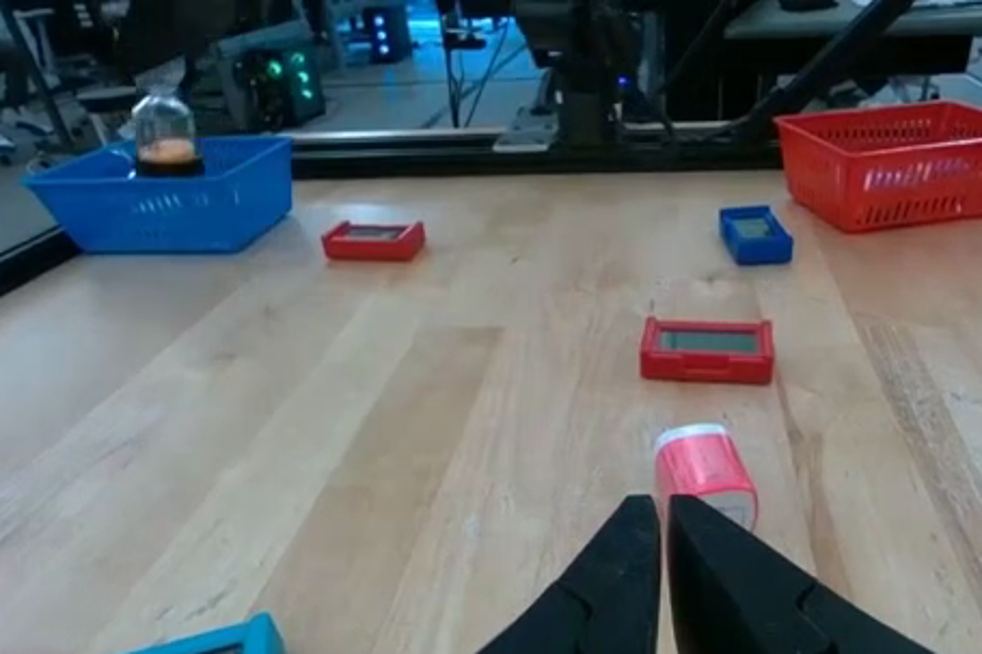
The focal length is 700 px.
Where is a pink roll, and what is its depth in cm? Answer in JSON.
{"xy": [704, 467], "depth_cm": 23.5}
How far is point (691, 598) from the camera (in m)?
0.089
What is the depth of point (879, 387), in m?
0.319
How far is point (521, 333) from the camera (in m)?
0.381
